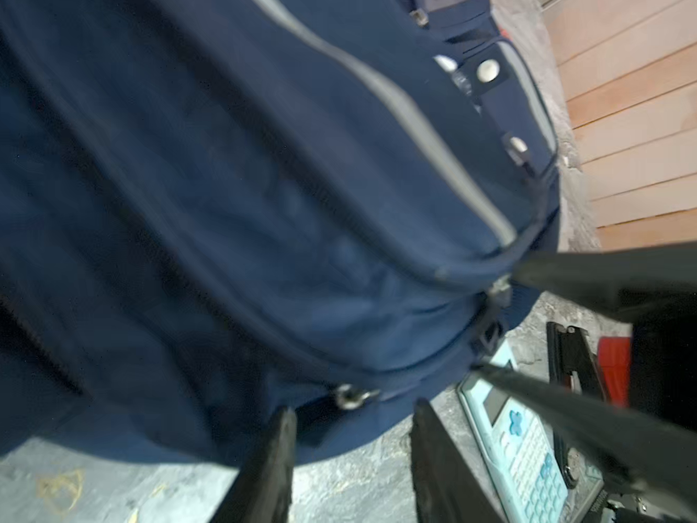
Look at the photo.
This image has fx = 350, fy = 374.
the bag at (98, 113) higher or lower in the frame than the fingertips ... higher
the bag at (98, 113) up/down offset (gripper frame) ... 0.067 meters up
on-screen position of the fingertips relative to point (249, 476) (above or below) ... above
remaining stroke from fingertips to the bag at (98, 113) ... 0.043 meters
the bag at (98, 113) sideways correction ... 0.072 meters to the left
